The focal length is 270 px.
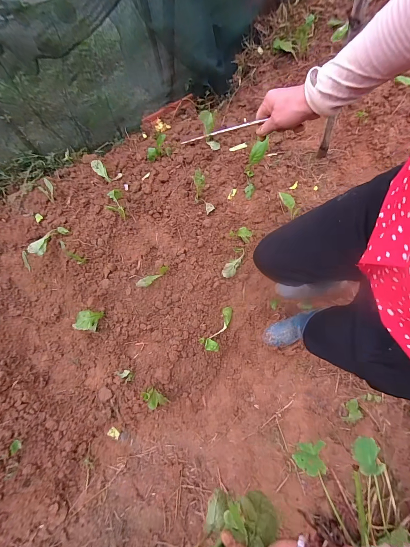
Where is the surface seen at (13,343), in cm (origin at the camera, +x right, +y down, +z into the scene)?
(-78.5, 28.6, 110.6)

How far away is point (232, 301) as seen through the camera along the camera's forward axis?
1.089m

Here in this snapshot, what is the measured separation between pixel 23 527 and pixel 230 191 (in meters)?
1.462

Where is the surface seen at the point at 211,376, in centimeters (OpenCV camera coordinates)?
(2.4, 39.0, 101.7)

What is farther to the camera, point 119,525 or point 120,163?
point 120,163

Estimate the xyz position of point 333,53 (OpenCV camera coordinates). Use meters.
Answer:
(0.720, -1.236, 1.478)

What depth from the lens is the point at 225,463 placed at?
923 millimetres

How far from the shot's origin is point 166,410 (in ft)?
3.318

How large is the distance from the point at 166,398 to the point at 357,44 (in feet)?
3.422

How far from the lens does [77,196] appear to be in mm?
1281

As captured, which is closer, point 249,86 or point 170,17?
point 170,17

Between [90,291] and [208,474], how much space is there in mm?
799

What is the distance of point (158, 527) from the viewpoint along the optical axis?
35.09 inches

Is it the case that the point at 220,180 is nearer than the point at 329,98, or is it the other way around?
the point at 329,98

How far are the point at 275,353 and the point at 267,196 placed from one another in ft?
2.262

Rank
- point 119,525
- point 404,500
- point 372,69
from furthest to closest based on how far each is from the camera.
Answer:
point 119,525 > point 404,500 > point 372,69

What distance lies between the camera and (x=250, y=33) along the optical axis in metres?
1.616

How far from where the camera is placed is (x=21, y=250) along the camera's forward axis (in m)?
1.300

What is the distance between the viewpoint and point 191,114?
1.699m

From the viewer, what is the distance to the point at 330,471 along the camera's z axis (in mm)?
802

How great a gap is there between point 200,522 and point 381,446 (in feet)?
2.042

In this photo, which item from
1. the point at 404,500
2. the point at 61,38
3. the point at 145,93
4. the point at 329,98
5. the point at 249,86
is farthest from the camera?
the point at 145,93

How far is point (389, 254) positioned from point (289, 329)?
2.671ft
